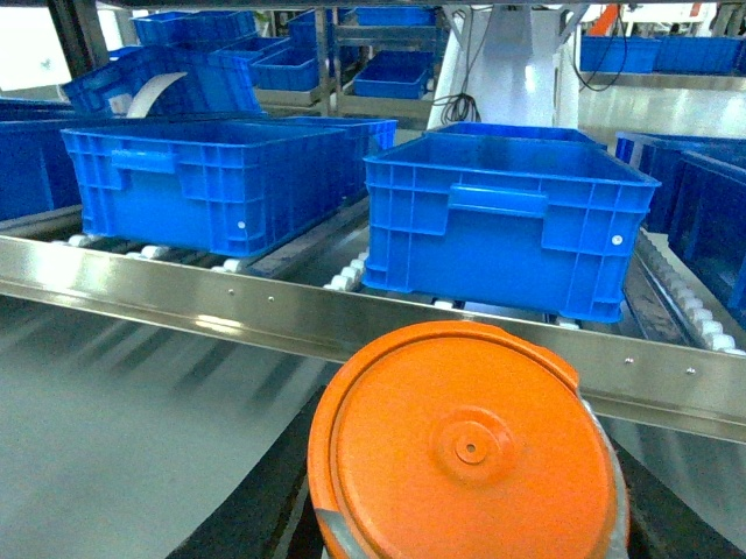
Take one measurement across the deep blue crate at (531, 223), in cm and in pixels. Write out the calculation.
Physical size ≈ 30.7 cm
Endpoints: (370, 199), (634, 239)
Apparent size = √((634 − 370)² + (239 − 199)²) = 267 px
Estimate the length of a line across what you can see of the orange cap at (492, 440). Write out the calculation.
Physical size ≈ 4.2 cm
Endpoints: (310, 440), (603, 440)
Apparent size = 603 − 310 = 293 px
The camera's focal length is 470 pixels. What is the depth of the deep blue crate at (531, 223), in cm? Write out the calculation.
Distance = focal length × physical size ÷ apparent size = 470 × 30.7 ÷ 267 = 54.0 cm
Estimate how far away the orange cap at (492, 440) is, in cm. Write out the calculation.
Distance = focal length × physical size ÷ apparent size = 470 × 4.2 ÷ 293 = 6.7 cm
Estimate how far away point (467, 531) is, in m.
0.061
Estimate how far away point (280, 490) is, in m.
0.063
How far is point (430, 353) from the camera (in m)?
0.071
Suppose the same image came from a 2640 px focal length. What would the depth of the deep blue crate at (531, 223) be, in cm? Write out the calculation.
Distance = focal length × physical size ÷ apparent size = 2640 × 30.7 ÷ 267 = 303.6 cm
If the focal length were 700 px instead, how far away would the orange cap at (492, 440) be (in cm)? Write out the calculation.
Distance = focal length × physical size ÷ apparent size = 700 × 4.2 ÷ 293 = 10.0 cm
